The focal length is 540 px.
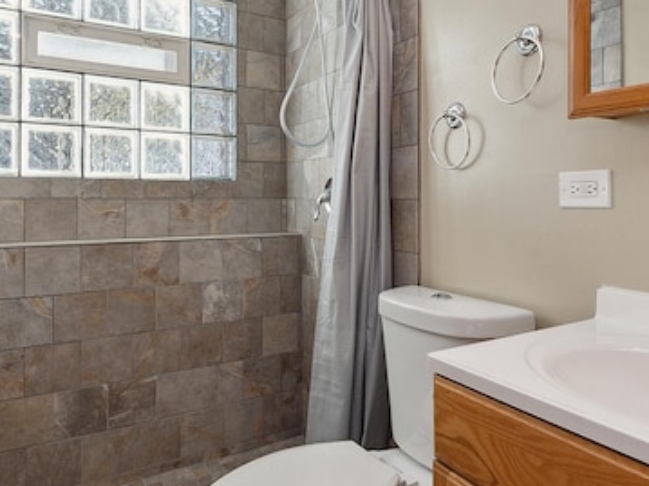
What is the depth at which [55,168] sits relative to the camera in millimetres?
2407

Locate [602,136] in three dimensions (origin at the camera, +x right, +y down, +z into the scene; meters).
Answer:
(0.66, -0.25, 1.20)

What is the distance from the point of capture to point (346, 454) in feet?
4.75

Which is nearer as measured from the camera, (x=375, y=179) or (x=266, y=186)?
(x=375, y=179)

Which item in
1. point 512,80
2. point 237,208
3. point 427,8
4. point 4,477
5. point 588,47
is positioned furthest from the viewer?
point 237,208

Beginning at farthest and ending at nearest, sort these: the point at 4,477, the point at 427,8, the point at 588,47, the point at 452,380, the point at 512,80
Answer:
1. the point at 4,477
2. the point at 427,8
3. the point at 512,80
4. the point at 588,47
5. the point at 452,380

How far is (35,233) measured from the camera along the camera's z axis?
2.35m

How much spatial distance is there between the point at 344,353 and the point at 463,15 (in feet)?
3.92

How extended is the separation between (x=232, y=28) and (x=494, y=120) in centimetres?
169

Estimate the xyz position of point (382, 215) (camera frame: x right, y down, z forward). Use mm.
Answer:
(212, -99, 1919)

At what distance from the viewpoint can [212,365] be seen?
7.92 feet

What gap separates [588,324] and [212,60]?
2168mm

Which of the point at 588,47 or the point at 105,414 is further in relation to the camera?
the point at 105,414

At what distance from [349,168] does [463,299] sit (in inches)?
24.8

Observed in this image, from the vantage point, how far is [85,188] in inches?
96.0

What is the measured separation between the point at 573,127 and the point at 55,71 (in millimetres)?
2112

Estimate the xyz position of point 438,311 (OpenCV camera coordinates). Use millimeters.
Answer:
(300, 176, 1399)

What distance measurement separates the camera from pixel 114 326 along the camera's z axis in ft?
7.36

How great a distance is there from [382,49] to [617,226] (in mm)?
1047

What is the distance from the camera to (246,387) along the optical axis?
8.18 feet

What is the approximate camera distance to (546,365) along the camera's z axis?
0.93 m

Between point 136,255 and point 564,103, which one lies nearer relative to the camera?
point 564,103

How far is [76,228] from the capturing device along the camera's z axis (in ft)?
7.95
